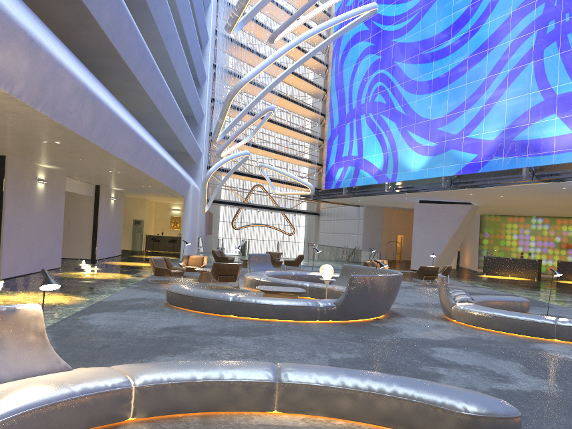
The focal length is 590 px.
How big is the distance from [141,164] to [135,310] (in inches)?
298

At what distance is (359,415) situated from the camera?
214 inches

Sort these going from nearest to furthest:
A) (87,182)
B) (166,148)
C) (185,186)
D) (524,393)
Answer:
(524,393)
(87,182)
(185,186)
(166,148)

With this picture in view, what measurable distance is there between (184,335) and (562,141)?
1886 cm

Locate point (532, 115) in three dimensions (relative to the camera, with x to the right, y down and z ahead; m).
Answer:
(10.08, -4.05, 24.57)

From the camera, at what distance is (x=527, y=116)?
24.8 m

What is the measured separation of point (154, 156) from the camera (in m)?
19.6

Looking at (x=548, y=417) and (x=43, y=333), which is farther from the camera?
(x=548, y=417)

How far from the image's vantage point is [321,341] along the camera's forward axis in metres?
9.69

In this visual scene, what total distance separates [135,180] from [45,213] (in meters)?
4.40

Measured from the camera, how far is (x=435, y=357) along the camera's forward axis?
9.00 meters

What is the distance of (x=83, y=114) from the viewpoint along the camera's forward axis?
37.2 feet

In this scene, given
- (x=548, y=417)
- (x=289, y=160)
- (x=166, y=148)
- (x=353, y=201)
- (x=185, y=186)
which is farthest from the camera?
(x=289, y=160)

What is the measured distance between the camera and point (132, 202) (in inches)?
1550

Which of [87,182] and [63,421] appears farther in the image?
[87,182]

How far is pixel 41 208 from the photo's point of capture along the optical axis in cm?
1902

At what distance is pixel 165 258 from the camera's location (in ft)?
61.3

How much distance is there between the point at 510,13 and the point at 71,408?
2655 centimetres

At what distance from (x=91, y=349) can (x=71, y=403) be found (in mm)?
3562

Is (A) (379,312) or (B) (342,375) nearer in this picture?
(B) (342,375)

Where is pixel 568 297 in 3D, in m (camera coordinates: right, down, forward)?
(10.31, 3.04, 21.79)

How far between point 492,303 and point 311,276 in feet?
22.9

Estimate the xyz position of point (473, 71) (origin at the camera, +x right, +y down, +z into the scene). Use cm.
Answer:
(881, -674, 2829)
